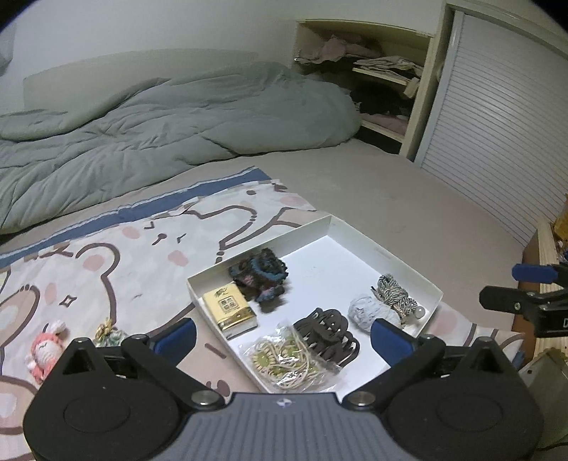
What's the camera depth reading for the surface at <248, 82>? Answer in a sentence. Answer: It's about 0.953 m away.
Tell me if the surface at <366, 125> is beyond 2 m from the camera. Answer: No
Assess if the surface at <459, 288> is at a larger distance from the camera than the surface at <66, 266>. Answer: Yes
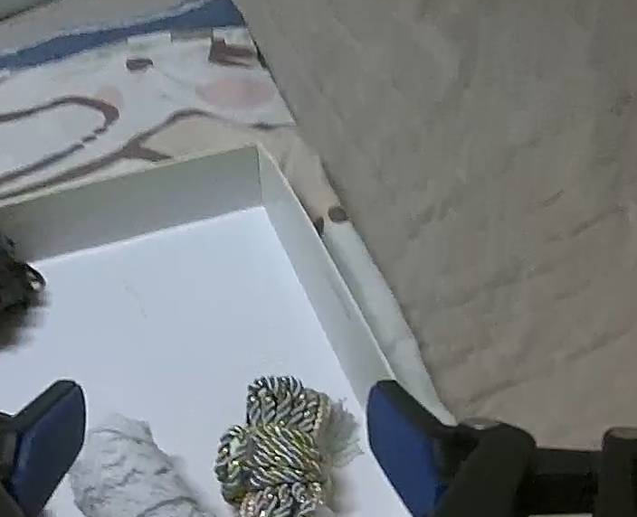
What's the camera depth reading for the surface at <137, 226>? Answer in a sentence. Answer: It's about 0.417 m away.
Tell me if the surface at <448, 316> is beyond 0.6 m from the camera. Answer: No
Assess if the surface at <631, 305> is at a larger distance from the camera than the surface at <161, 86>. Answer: No
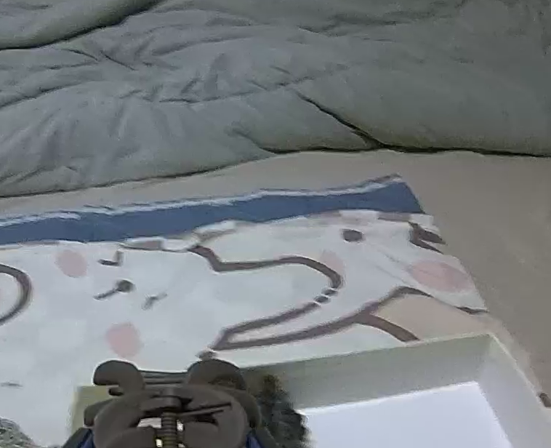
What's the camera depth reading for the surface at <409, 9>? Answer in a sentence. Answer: It's about 0.969 m away.
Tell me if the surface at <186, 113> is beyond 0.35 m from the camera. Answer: Yes
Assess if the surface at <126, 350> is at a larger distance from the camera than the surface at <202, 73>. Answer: No
